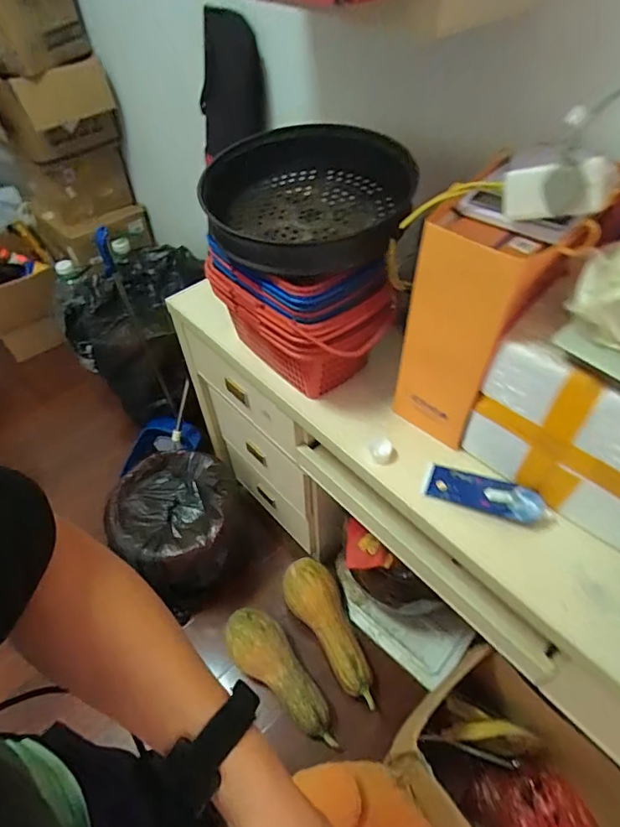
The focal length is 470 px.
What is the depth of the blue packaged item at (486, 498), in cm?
68.6
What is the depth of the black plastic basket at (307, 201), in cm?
73.4
